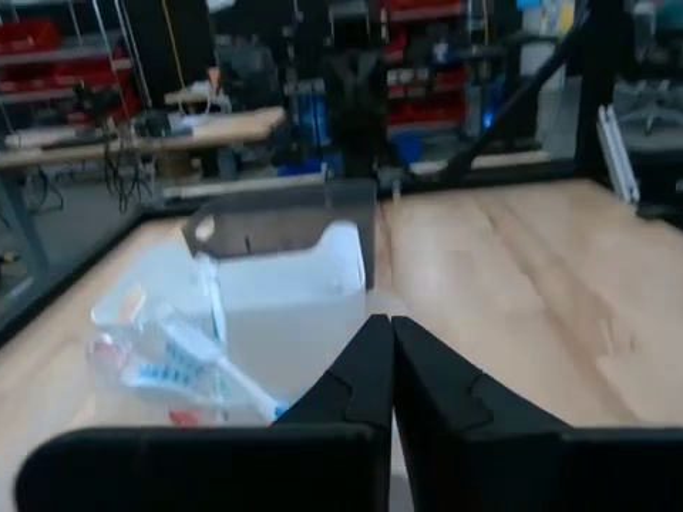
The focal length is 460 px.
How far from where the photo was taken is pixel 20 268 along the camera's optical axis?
305.1cm

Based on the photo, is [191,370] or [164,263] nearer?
[191,370]

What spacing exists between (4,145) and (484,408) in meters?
2.933

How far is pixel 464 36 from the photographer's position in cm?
414.6

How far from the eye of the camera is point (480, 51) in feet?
12.627

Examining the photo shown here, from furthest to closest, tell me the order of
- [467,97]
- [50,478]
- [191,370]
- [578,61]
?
[467,97] > [578,61] > [191,370] > [50,478]

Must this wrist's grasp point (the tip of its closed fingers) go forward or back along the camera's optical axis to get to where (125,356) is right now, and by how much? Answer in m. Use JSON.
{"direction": "forward", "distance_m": 0.167}

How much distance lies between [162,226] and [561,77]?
0.648 metres

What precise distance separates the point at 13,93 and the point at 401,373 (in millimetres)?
6110

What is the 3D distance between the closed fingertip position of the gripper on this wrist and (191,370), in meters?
0.173

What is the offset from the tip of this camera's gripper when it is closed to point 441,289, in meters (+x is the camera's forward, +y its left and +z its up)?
(0.347, -0.088, -0.013)

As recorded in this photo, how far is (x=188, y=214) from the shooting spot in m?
0.770

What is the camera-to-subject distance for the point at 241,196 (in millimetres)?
571

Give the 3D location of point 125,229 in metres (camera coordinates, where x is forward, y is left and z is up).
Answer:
(0.721, 0.336, 0.041)

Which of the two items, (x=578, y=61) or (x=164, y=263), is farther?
(x=578, y=61)

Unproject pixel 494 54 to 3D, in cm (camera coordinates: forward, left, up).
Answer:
(383.5, -128.2, 168.8)

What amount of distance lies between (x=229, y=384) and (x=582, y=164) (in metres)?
0.678

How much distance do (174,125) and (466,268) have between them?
2174mm

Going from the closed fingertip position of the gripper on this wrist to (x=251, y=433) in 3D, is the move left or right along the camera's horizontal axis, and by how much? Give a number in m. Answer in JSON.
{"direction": "left", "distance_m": 0.019}

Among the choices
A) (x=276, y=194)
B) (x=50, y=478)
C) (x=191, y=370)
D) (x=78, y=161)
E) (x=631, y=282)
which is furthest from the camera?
(x=78, y=161)

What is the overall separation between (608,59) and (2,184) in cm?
280.5

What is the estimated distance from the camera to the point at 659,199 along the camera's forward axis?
71.7 cm

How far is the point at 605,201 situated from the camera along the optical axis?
2.065 ft

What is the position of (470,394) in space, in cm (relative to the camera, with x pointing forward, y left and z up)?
(6.6, -1.9, -2.0)

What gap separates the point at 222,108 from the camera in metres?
2.687

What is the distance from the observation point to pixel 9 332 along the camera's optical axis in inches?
18.33

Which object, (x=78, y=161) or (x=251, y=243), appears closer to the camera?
(x=251, y=243)
